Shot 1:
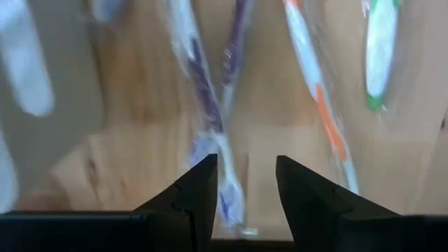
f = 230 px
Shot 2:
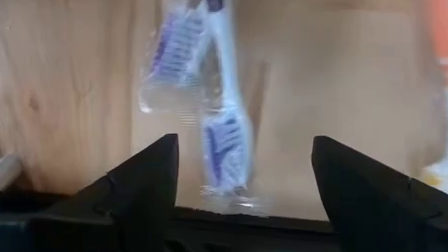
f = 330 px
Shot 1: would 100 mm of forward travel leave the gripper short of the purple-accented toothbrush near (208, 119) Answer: No
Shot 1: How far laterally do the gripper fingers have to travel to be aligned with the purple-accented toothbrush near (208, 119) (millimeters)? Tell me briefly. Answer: Approximately 23 mm to the left.
